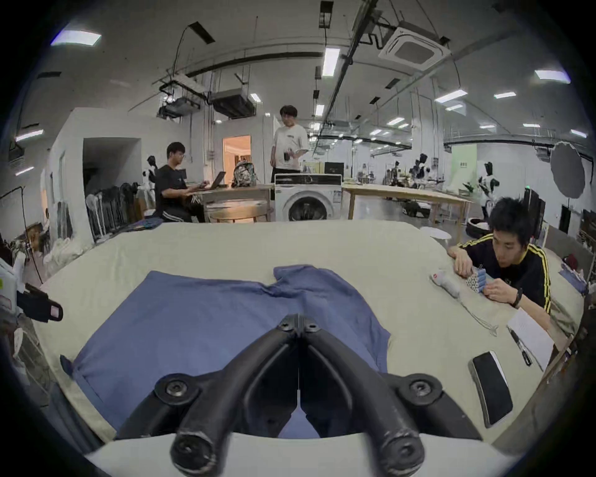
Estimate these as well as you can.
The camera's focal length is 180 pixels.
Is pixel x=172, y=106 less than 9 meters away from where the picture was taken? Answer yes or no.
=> Yes
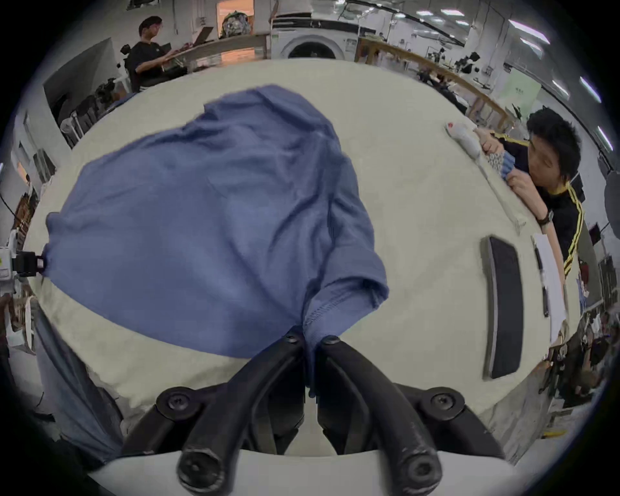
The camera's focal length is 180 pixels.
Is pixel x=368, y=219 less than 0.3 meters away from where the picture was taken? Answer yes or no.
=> Yes
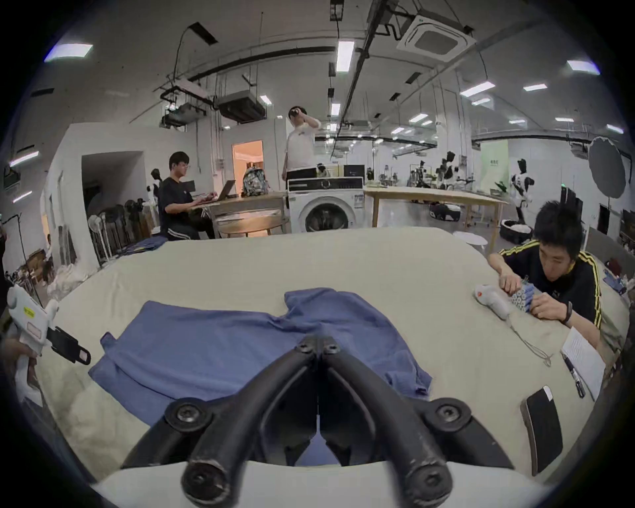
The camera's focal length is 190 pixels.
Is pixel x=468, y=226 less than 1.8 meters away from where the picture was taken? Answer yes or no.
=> No
